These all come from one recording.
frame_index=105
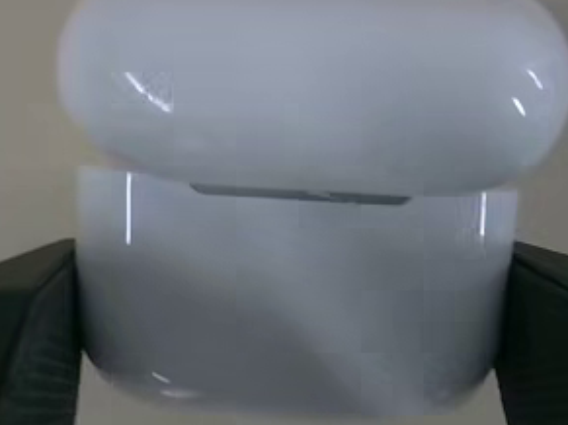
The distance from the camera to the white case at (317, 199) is 0.08 m.
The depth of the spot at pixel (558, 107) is 0.07 m.
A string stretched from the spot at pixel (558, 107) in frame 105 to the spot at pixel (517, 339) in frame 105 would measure 0.03 m.
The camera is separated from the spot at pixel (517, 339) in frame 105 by 0.09 m.
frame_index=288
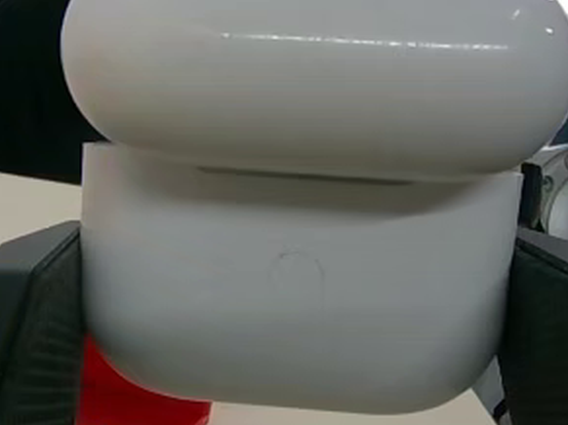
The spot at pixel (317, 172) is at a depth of 0.08 m.
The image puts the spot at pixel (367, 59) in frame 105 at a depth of 0.07 m.
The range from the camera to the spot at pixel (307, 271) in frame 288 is 0.08 m.
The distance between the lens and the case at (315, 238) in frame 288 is 0.08 m.
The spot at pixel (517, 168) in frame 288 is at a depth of 0.09 m.
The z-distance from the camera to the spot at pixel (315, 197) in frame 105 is 0.08 m.
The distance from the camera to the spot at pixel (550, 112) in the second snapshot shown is 0.08 m.
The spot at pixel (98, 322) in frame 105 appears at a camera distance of 0.09 m.
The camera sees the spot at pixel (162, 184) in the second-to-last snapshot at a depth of 0.08 m.
